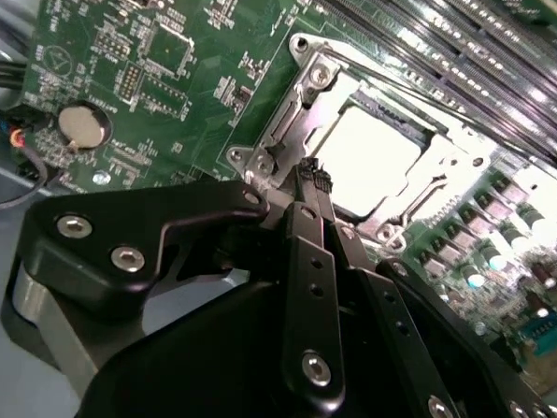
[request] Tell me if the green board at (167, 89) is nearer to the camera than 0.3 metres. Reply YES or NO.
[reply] YES
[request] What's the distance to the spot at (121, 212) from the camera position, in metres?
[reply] 0.081
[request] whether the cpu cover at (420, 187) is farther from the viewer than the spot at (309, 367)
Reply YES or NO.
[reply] YES
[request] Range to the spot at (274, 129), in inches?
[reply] 6.3
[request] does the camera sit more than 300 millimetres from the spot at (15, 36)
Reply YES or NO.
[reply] NO
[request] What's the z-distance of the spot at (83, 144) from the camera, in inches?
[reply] 6.6
